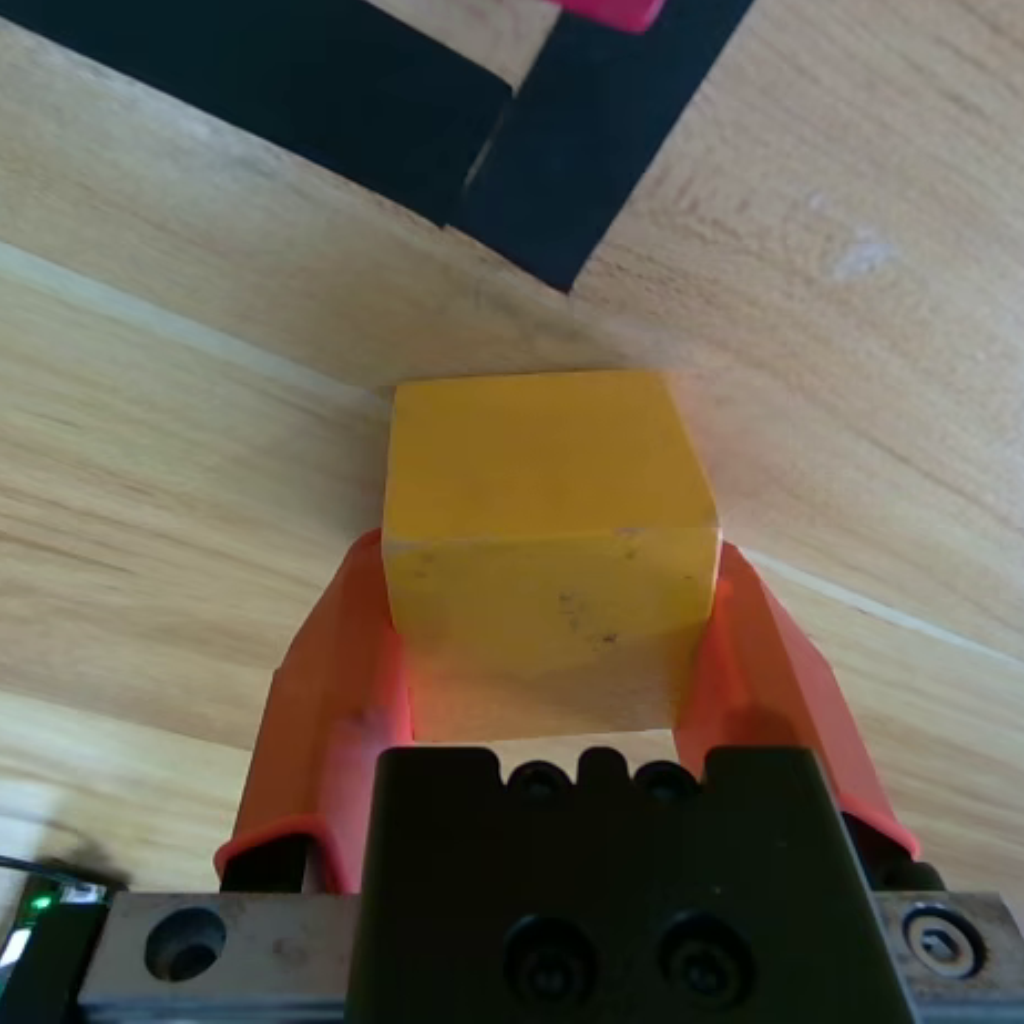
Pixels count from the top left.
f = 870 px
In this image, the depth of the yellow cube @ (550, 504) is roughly 11.1 cm.
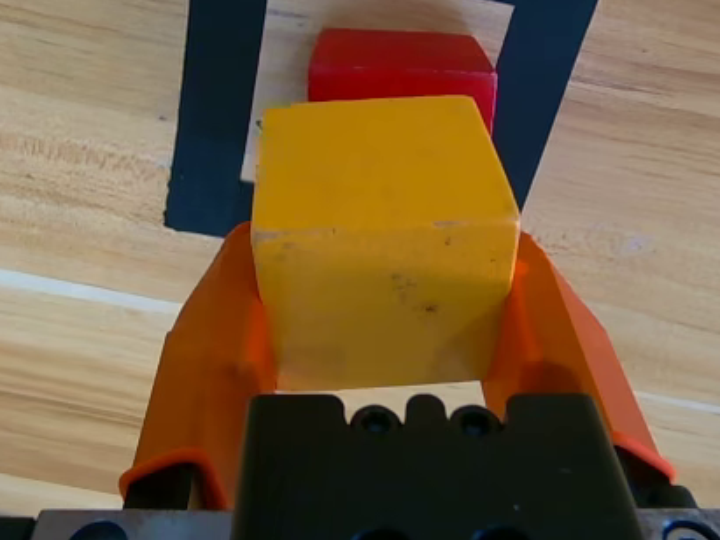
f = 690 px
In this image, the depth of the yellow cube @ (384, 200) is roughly 11.4 cm.
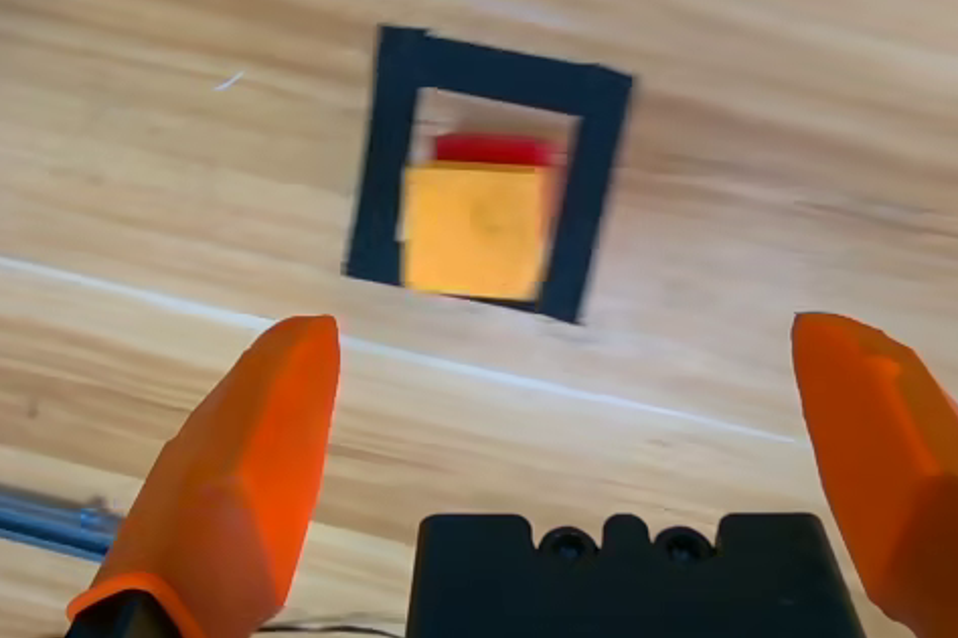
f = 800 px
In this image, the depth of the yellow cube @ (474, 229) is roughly 24.6 cm.
